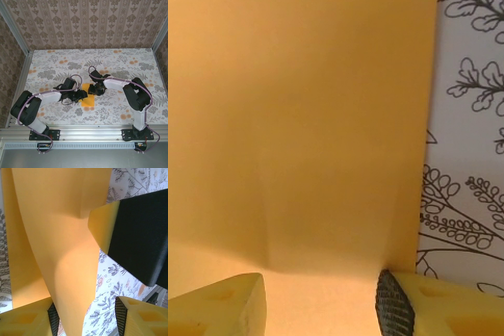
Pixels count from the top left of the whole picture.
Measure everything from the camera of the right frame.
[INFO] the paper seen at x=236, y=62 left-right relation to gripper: left
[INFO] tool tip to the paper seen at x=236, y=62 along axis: 1.3 centimetres
